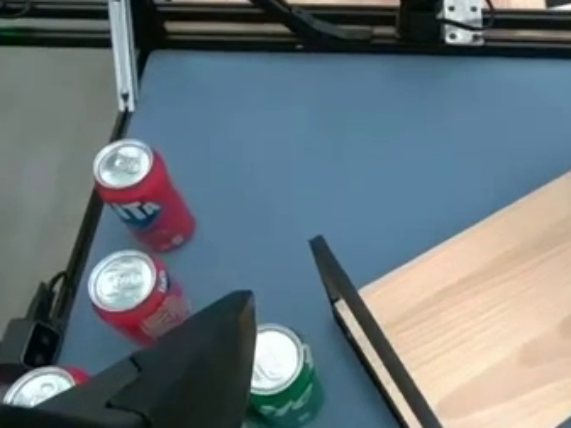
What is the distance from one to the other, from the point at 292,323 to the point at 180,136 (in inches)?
11.06

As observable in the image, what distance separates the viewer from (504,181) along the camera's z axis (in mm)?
593

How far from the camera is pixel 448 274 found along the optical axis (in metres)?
0.506

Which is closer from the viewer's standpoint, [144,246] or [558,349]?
[558,349]

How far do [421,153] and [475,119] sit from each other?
0.087 m

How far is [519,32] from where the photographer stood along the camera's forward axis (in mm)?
698

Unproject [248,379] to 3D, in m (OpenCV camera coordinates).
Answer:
(-0.006, 0.030, 0.099)

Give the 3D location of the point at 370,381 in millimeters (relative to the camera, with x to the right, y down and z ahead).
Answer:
(80, 158, 508)

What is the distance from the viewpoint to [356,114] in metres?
0.673

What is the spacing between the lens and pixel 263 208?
2.039 ft

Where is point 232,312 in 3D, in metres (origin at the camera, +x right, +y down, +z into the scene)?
(-0.008, 0.017, 0.096)

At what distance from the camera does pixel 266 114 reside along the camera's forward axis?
0.692 metres

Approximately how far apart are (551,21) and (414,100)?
0.767 feet

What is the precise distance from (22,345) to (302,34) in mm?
472

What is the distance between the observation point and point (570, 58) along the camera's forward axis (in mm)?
676

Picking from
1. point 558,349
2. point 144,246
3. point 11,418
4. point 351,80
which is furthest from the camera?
point 351,80

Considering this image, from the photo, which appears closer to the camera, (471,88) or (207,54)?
(471,88)

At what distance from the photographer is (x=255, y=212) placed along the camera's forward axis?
0.622m

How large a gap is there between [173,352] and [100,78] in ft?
6.546

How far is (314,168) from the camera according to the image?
0.640 meters

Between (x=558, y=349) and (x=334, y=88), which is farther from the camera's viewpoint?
(x=334, y=88)

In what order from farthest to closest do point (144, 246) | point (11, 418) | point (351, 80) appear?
point (351, 80)
point (144, 246)
point (11, 418)

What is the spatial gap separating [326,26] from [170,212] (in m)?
0.326
